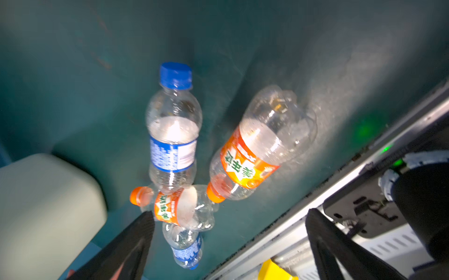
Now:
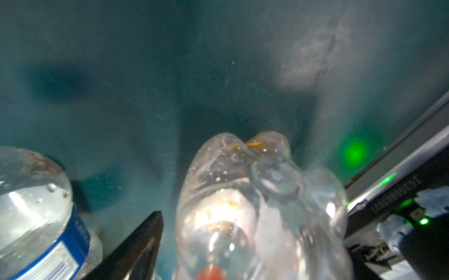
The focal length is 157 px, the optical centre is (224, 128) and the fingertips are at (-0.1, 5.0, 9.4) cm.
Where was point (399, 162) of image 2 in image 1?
[396, 136]
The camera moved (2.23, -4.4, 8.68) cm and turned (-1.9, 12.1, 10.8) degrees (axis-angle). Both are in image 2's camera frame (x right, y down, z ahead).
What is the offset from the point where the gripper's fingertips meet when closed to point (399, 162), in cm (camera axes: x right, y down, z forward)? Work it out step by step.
Same point in image 1: (396, 136)
Lens distortion: small
With the camera's turn undone = (396, 136) rotated by (1.9, -12.1, -10.8) degrees = (335, 106)
Parallax in x = 335 - 399 = -64 px
Pixels from centre = 335 - 224 = 111 px
Depth = (focal length × move right - pixels from centre × move ahead) / parallax = (157 × 2.23 - 111 × 8.68) / (-64) = (350.11 - 963.48) / (-64) = -613.37 / (-64) = 9.6 cm
Right of the camera = (x - centre x) × depth / focal length = (399 - 224) × 9.6 / 157 = 10.7 cm
Down from the camera = (y - centre y) × depth / focal length = (162 - 128) × 9.6 / 157 = 2.1 cm
From the fingertips = (right, down, depth) - fingertips = (10.7, 2.1, 9.6) - (-0.1, 5.0, 9.4) = (10.8, -2.9, 0.2) cm
Between the fingers? no
